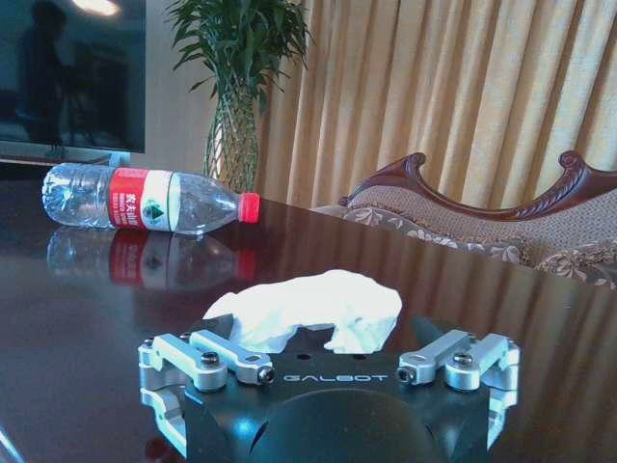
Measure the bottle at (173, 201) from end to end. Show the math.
Actual size ≈ 20.8 cm
Edges: (42, 192), (258, 208)
Apparent size = √((258 − 42)² + (208 − 192)²) = 217 px
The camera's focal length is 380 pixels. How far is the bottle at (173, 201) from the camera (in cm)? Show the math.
Distance = focal length × actual size ÷ apparent size = 380 × 20.8 ÷ 217 = 36.4 cm
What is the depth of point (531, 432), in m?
0.170
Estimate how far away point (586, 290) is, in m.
0.358
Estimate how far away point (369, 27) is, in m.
2.211
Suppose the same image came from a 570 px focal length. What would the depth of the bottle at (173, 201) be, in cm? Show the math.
Distance = focal length × actual size ÷ apparent size = 570 × 20.8 ÷ 217 = 54.6 cm
